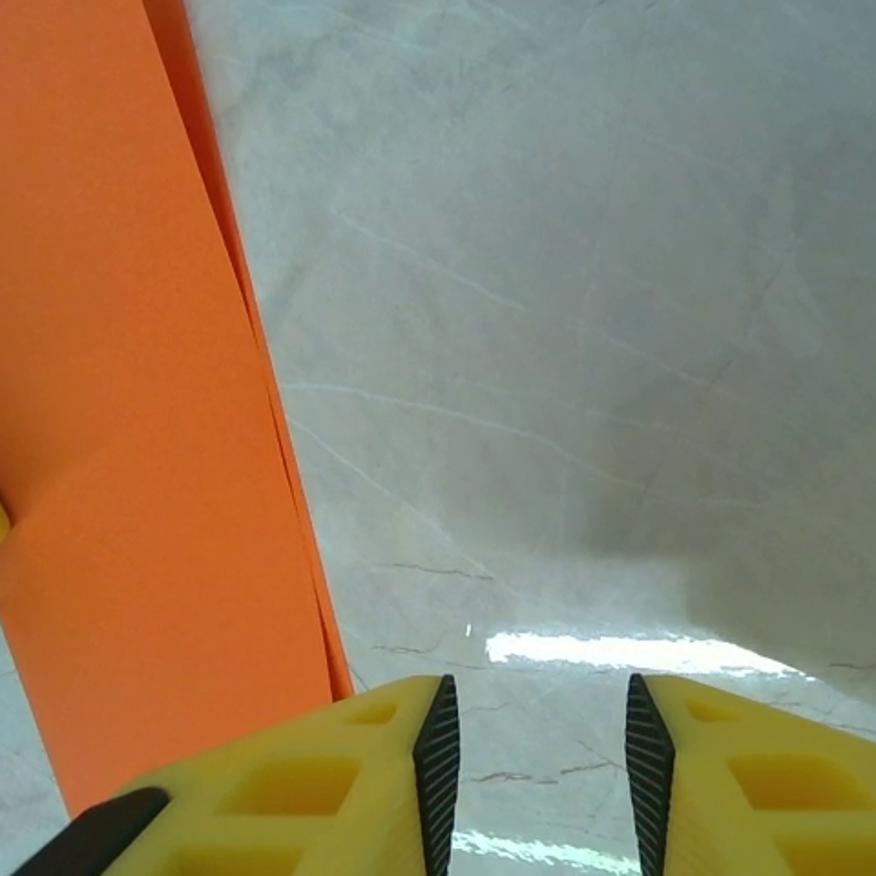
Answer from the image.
How far is it, along the gripper's heading, from the fingertips to the orange paper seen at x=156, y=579?
1: 39mm
2: 55mm
2
hmm, the orange paper... left of my hand or right?
1: right
2: left
2
